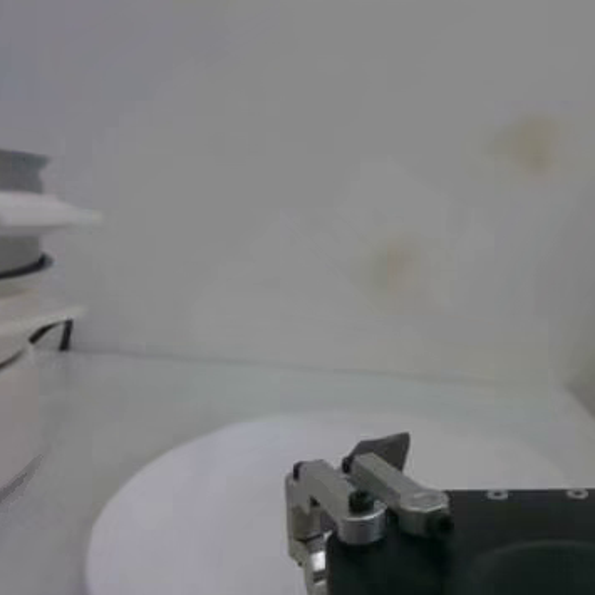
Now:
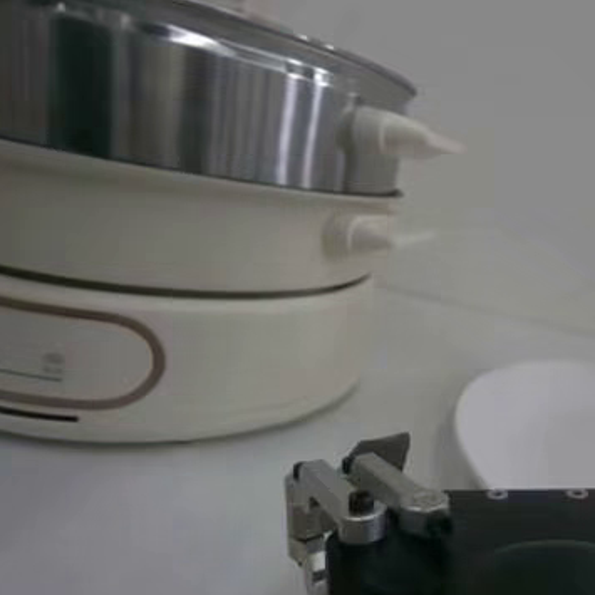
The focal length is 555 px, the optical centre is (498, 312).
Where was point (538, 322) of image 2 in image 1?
[302, 365]
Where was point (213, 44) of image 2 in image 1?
out of view
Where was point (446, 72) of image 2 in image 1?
[163, 116]
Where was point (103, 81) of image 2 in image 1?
out of view
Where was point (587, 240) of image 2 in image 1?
[341, 278]
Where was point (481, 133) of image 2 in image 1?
[212, 177]
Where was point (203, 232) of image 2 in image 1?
out of view
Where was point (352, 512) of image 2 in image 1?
on the gripper
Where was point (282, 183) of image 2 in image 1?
out of view
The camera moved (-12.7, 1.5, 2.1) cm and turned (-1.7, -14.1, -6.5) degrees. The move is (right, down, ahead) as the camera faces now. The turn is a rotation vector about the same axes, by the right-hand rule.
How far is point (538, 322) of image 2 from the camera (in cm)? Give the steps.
Same point in image 1: (302, 365)
Lens distortion: small
Without the rotation = (302, 365) rotated by (1.7, 14.1, 6.5) degrees = (442, 332)
Shift in x = 442 − 538 = -96 px
Pixels from centre = 442 − 498 = -56 px
Depth = (focal length × move right − pixels from centre × move ahead) ÷ shift = (555 × (-12.7) − (-56) × 2.1) ÷ (-96) = (-7048.5 − (-117.6)) ÷ (-96) = -6930.9 ÷ (-96) = 72.2 cm
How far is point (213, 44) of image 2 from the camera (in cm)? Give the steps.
Same point in image 1: out of view, so can't triangulate
Estimated depth ≈ 25.2 cm
